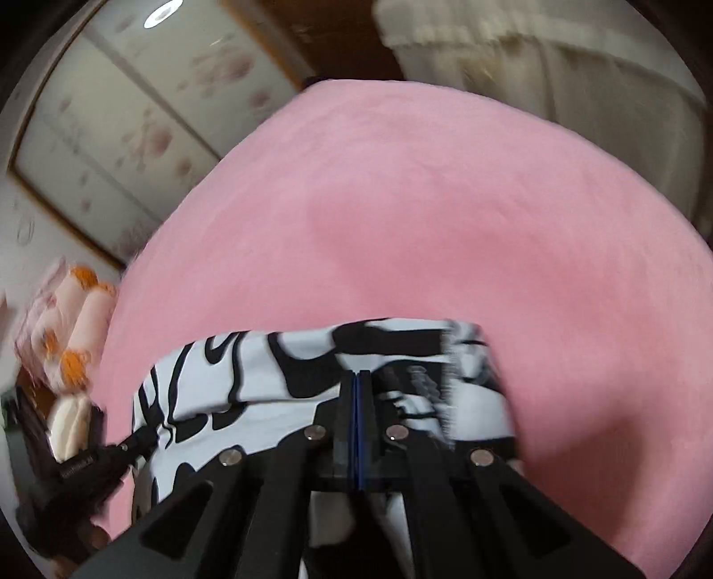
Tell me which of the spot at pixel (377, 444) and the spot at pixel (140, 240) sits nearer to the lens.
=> The spot at pixel (377, 444)
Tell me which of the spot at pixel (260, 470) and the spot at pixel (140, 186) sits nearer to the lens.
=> The spot at pixel (260, 470)
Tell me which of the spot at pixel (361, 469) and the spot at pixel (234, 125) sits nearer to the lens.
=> The spot at pixel (361, 469)
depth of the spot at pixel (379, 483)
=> 6.5 centimetres
